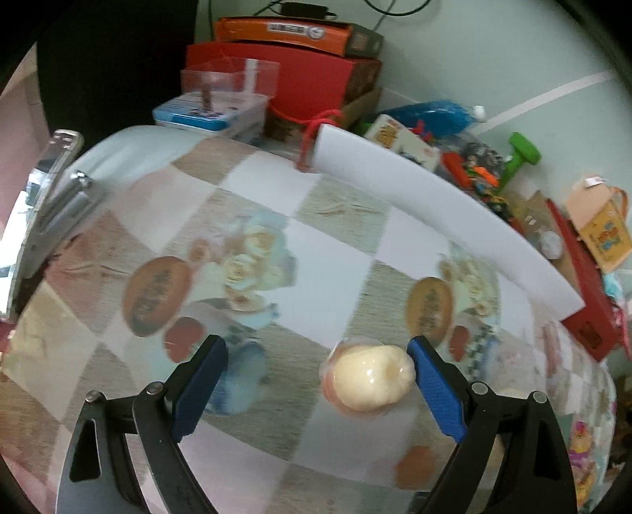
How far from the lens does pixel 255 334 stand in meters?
0.122

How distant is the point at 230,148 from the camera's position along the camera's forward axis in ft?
0.603

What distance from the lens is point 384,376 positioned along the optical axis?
9.9 centimetres

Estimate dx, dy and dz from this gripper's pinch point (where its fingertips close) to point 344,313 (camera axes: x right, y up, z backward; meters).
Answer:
(0.017, 0.011, -0.008)

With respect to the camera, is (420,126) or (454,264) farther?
(420,126)

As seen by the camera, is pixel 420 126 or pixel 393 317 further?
pixel 420 126

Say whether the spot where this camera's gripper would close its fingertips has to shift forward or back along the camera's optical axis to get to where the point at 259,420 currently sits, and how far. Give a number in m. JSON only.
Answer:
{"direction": "back", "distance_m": 0.028}

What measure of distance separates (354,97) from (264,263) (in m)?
0.315

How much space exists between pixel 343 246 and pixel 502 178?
420 mm

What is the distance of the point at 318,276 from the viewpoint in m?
0.145

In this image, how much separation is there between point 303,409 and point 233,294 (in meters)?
0.072

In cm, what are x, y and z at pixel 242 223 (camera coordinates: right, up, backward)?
(-4.8, 3.2, -15.4)

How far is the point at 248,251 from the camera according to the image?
145mm

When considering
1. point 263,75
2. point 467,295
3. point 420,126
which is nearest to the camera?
point 467,295

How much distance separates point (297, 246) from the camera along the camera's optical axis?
152 millimetres

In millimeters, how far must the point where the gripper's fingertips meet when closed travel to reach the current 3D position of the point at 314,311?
13

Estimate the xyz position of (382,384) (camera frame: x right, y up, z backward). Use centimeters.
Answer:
(3.0, -5.0, -9.8)

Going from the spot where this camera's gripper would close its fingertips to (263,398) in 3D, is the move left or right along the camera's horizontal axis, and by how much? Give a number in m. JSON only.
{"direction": "left", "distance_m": 0.025}

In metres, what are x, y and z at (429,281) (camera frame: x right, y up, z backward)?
(0.081, -0.007, -0.158)

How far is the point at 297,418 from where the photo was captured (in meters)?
0.107

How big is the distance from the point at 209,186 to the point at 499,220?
0.259m

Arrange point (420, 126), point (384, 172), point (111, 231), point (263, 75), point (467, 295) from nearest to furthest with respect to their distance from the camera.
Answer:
point (111, 231)
point (467, 295)
point (384, 172)
point (263, 75)
point (420, 126)

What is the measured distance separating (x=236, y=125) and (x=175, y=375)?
0.289 meters

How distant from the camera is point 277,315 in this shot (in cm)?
12.9

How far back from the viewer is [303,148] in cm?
23.4

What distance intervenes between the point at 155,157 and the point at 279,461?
264mm

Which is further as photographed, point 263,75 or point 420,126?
point 420,126
